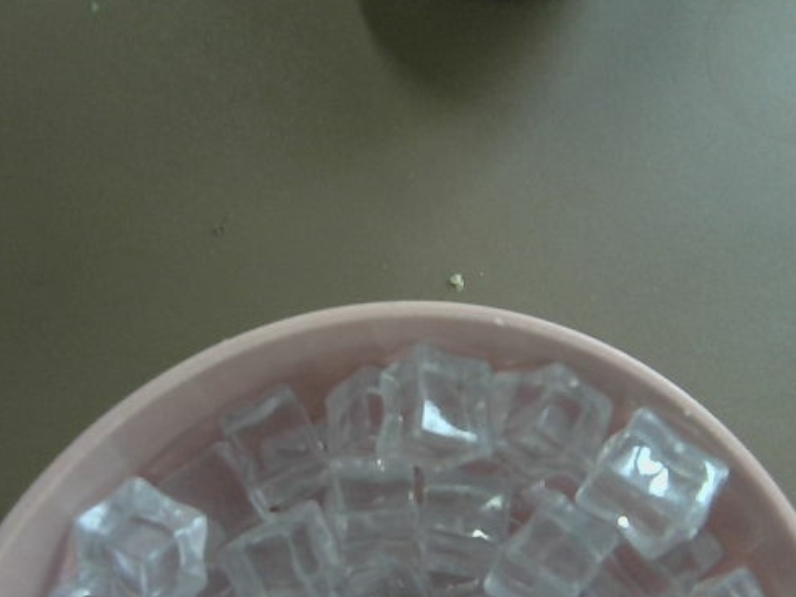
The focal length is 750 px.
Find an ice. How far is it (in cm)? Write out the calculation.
Pixel: (652, 482)
Edge pixels: (619, 530), (685, 442)
Span in pixels = √((685 - 619)² + (530 - 442)²) = 110 px
Actual span ≈ 2.6 cm
Depth = focal length · actual span / span in pixels = 750 · 2.6 / 110 = 17.7 cm
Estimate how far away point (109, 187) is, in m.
0.254
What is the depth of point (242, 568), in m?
0.191
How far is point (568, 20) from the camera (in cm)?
29.1
